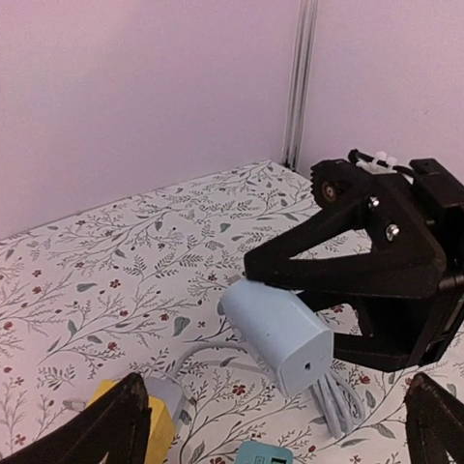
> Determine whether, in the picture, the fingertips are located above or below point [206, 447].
Above.
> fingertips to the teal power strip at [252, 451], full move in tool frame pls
2.1 centimeters to the left; 19.0 centimeters down; 7.4 centimeters forward.
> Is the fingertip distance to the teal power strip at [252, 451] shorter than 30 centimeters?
Yes.
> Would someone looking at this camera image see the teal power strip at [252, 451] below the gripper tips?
Yes.
